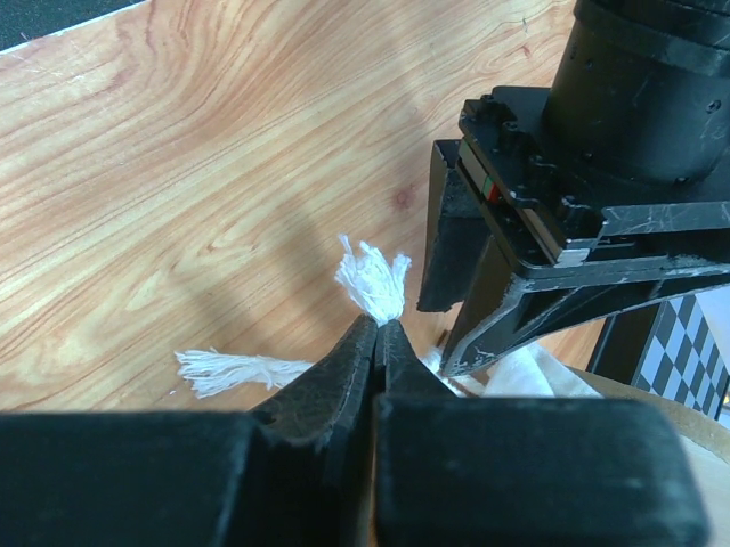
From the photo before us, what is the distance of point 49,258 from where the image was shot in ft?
0.52

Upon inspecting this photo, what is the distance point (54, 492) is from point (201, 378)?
170 mm

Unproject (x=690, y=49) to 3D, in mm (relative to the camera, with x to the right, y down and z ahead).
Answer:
(78, -54, 111)

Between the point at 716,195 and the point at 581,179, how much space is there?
0.04 m

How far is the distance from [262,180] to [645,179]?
0.14 m

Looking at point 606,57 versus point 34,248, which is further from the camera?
point 34,248

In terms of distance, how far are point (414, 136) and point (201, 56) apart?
0.11 meters

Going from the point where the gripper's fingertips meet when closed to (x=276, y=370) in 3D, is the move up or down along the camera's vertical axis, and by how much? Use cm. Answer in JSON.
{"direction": "down", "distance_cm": 2.5}

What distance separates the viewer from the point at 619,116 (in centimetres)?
12.8

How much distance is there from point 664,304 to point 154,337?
400 millimetres

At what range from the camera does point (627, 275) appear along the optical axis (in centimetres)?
14.5

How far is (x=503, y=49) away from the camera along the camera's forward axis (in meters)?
0.28

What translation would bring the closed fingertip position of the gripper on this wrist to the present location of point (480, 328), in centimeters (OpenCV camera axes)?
(3.6, 0.2, 1.8)

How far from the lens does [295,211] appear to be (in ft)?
0.68

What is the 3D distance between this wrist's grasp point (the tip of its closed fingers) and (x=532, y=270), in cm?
4.9

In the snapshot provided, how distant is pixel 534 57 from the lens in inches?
11.59

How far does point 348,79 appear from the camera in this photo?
21.4 cm

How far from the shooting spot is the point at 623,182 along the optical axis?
5.31 inches

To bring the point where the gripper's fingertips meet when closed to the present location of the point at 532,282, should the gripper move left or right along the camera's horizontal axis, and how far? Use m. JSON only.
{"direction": "right", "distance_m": 0.044}

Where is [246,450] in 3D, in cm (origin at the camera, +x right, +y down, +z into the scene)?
(-0.9, 1.4, 3.8)

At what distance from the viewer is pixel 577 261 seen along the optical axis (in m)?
0.13

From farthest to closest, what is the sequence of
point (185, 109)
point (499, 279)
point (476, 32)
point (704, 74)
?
point (476, 32) > point (185, 109) > point (499, 279) > point (704, 74)

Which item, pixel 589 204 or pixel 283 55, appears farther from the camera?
pixel 283 55

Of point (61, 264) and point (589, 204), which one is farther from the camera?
point (61, 264)

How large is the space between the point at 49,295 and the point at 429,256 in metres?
0.13

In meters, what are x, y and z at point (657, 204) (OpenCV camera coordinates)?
(0.080, -0.019, 0.129)

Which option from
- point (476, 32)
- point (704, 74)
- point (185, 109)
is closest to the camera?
point (704, 74)
